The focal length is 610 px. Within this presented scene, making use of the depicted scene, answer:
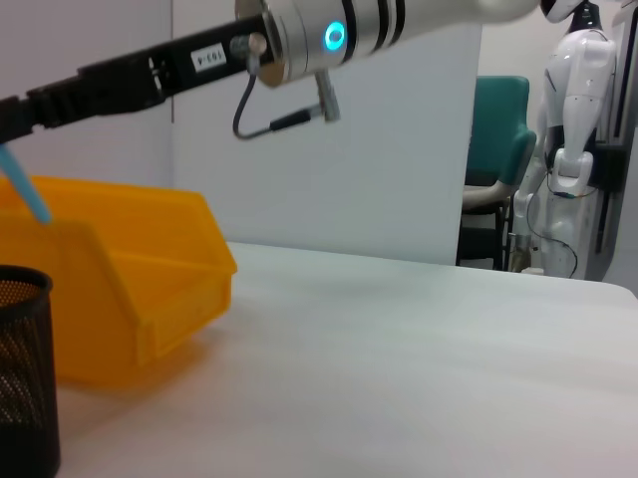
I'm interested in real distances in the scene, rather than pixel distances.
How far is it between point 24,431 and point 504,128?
1.61 m

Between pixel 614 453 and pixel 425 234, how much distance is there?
0.44 metres

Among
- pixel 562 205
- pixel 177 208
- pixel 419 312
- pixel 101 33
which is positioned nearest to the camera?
pixel 177 208

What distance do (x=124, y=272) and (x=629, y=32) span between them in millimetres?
1787

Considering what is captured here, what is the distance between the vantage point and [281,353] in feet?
1.58

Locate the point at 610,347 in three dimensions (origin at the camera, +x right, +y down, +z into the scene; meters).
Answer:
(0.257, 0.091, 0.529)

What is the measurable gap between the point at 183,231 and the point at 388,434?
233 millimetres

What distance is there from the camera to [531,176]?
2137 mm

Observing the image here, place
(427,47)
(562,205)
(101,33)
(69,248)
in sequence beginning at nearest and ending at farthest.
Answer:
(69,248), (101,33), (427,47), (562,205)

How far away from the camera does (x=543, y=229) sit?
177.0 centimetres

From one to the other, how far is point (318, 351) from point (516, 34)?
2.26 m

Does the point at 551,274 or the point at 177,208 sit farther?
the point at 551,274

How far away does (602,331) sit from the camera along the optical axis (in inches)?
22.30

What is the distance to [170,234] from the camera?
0.50 meters

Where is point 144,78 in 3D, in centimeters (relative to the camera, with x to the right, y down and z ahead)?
(-9.4, -9.2, 34.2)

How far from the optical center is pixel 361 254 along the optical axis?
813 mm

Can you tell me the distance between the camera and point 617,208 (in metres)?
1.81

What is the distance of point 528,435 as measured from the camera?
382mm

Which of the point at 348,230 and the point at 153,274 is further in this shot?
the point at 348,230

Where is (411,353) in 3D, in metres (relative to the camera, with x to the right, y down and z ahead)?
(0.081, 0.091, 0.497)

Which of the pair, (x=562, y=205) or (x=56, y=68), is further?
(x=562, y=205)

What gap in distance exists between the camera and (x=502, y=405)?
0.42 metres

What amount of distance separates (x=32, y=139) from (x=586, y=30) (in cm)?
173.0
